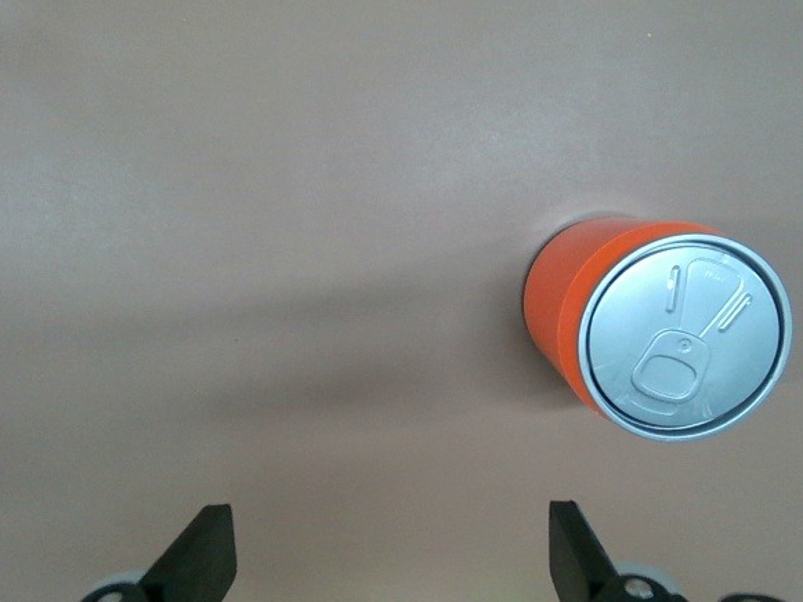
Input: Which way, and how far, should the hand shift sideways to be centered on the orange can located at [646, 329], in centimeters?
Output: right: 18 cm
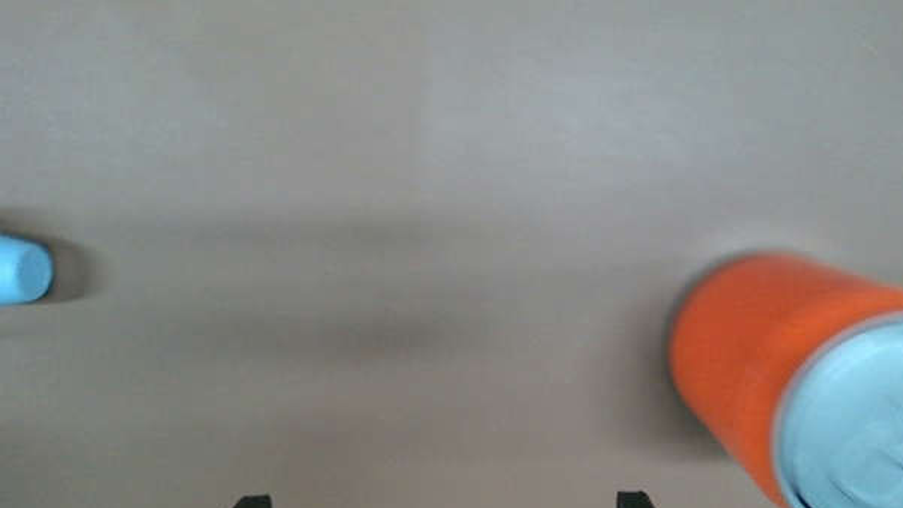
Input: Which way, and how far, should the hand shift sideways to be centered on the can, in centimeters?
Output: right: 22 cm
